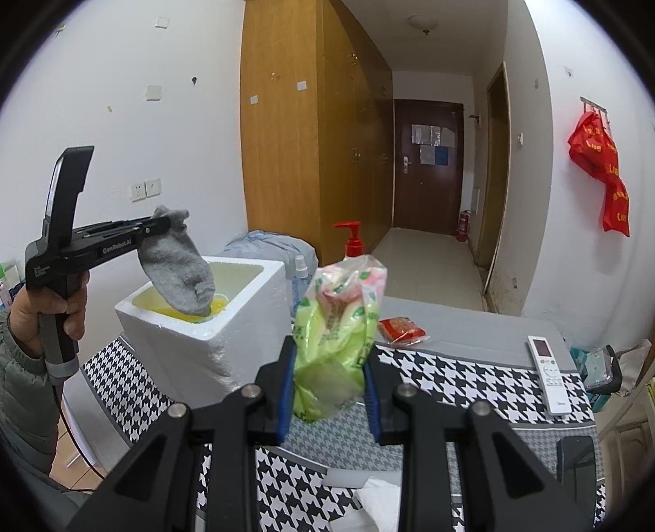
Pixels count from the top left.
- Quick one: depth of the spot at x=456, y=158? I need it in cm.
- 296.6 centimetres.
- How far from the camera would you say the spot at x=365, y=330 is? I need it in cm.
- 10.2 centimetres.
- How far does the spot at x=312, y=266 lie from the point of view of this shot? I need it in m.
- 1.538 metres.
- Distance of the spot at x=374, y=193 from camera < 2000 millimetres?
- No.
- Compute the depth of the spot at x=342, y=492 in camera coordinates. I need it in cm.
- 19.5 centimetres.
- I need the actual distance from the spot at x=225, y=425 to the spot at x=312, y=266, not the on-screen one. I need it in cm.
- 148.3 centimetres.
